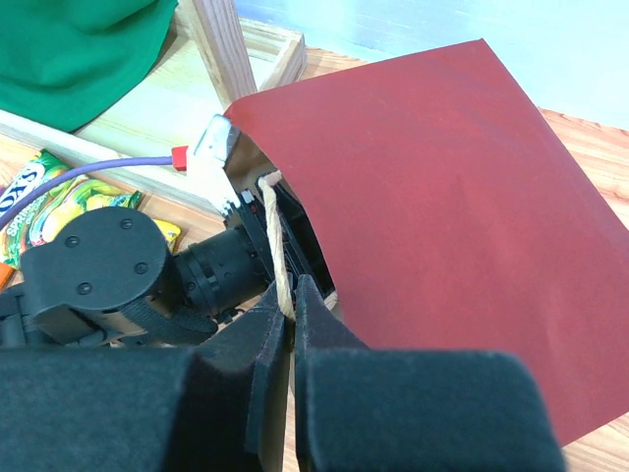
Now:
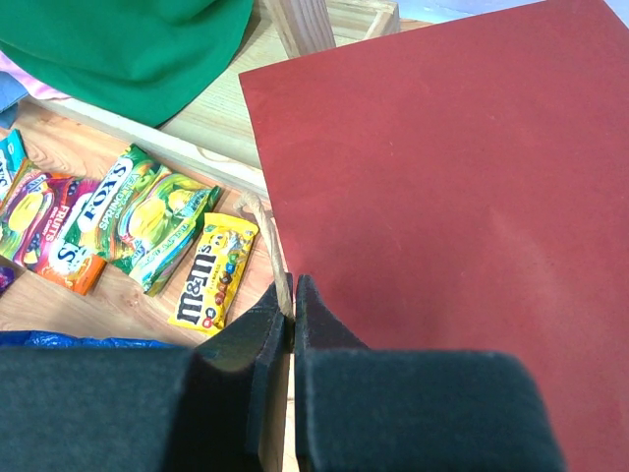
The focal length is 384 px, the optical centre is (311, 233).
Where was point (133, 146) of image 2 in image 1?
[43, 151]
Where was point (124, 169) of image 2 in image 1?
[35, 174]
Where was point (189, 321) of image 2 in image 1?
hidden
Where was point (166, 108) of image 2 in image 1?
[80, 115]
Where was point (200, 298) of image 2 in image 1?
hidden
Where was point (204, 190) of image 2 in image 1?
[124, 195]
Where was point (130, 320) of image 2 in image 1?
hidden
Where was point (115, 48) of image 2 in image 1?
[22, 51]
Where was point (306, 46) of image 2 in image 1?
[224, 65]
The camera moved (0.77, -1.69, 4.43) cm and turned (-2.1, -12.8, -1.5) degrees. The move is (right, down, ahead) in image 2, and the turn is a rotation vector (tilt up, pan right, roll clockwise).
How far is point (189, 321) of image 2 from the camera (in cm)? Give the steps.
Match in image 1: hidden, so can't triangulate
Estimated depth ~ 37.7 cm
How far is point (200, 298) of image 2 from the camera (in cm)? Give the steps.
Match in image 1: hidden, so can't triangulate
Estimated depth ~ 37.3 cm
